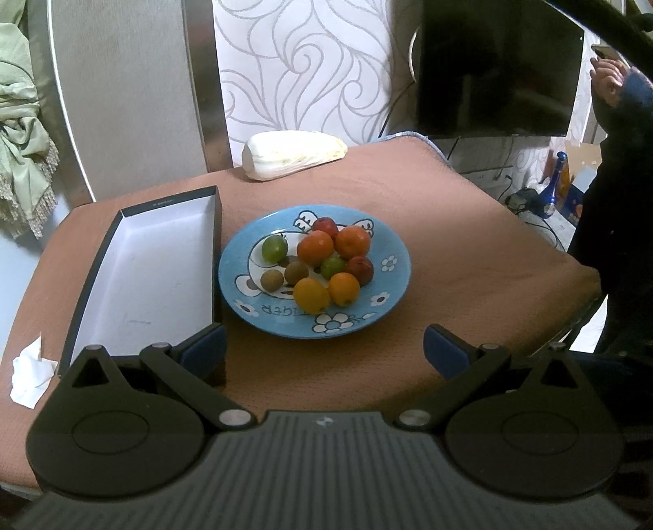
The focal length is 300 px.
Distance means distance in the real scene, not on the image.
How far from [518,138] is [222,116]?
42.55 inches

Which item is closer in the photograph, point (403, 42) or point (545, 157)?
point (403, 42)

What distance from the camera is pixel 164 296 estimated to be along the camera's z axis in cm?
31.9

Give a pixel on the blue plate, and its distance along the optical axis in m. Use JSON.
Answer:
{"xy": [402, 261], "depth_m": 0.321}

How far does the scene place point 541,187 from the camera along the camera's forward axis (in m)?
1.155

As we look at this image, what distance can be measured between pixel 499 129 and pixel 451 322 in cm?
83.0

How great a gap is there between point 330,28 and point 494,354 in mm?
714

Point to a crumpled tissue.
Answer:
(30, 373)

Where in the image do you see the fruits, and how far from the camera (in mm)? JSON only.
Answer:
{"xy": [316, 263], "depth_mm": 334}

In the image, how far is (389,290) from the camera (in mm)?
303

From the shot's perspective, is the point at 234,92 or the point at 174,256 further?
the point at 234,92

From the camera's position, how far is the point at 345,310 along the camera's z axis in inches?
11.80

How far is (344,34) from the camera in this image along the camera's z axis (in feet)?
1.855

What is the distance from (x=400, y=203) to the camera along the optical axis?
0.461 metres

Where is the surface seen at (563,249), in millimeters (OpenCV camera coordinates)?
(929, -28, 936)

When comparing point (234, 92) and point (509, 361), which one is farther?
point (234, 92)

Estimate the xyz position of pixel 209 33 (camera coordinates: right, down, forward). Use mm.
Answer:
(-215, -410, 420)

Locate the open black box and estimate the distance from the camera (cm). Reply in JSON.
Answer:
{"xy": [155, 261], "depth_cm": 36.7}

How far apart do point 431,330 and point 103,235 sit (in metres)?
0.520

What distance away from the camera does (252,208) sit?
454 mm

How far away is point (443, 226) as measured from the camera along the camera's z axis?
413 millimetres

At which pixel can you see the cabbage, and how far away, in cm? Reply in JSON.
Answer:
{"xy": [292, 153], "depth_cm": 50.2}
